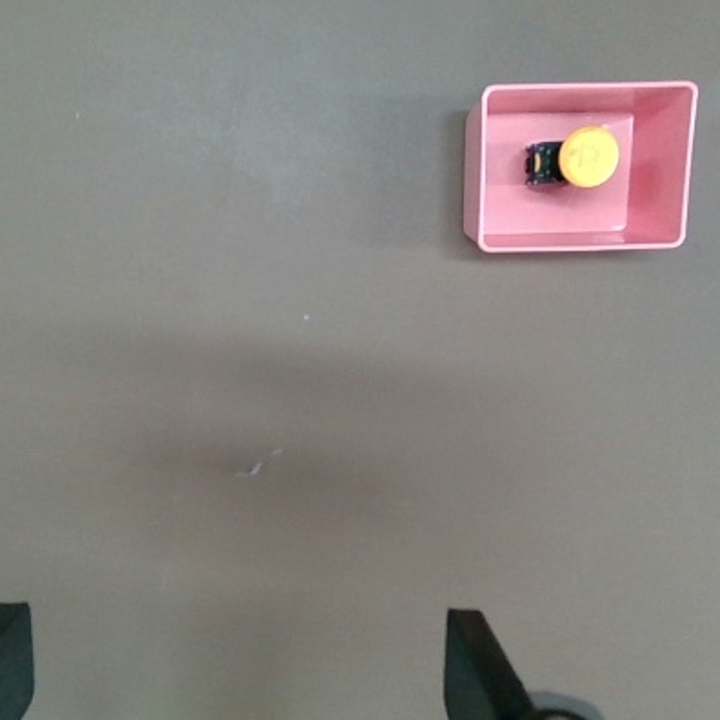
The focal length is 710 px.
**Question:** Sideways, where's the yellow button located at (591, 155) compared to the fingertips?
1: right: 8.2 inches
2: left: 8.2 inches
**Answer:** 1

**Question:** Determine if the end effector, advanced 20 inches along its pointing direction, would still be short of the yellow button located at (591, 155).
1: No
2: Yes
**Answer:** 1

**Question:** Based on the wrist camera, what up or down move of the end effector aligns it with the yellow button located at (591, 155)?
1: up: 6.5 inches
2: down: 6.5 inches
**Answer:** 1

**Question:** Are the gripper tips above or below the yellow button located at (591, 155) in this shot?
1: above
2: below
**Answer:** 2

